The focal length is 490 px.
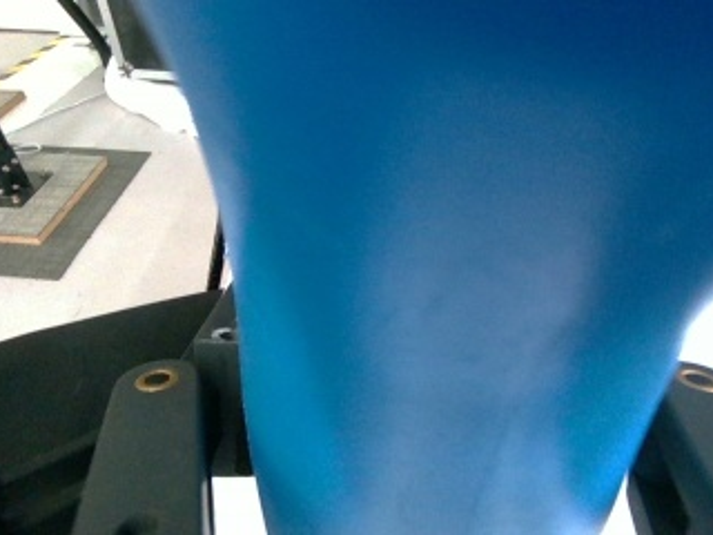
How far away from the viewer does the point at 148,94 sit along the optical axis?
175.1 centimetres

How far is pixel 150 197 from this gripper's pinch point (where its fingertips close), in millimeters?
1436

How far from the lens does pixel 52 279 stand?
1145 mm

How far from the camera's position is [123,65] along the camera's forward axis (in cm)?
182.0

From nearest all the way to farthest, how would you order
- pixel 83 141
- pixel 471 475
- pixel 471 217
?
pixel 471 217, pixel 471 475, pixel 83 141

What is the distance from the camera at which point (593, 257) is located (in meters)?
0.046

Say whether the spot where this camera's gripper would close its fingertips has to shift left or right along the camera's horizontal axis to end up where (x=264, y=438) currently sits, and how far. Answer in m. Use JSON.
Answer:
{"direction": "left", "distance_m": 0.021}

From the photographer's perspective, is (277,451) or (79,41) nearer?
(277,451)

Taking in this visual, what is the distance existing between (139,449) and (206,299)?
0.325 m

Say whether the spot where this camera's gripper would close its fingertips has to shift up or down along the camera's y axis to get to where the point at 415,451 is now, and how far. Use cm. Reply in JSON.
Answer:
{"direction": "down", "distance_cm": 1.8}

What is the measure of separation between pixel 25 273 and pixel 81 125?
0.778 m

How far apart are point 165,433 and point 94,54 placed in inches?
104.93

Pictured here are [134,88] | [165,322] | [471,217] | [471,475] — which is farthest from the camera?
[134,88]

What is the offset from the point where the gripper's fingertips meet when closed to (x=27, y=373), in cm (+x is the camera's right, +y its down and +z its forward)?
(-23.0, 6.5, 21.1)

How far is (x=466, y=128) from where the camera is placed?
4.0 cm

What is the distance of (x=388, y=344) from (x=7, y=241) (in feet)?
4.912

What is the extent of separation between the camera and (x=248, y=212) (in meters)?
0.050

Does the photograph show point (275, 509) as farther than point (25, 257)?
No

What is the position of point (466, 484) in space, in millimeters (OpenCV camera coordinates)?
(15, 30, 67)

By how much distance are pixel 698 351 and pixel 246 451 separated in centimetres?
25.4

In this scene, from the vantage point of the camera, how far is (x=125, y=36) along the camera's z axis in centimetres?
175.4

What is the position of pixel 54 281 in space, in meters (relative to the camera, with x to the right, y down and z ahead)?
(-0.718, 0.034, 1.137)

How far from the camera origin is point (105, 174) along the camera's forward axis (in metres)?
1.478

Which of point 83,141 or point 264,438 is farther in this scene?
point 83,141

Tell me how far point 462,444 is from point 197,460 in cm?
3.4

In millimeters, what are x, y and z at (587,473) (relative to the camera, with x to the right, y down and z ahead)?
(32, 29, 68)

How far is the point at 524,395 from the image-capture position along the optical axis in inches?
2.26
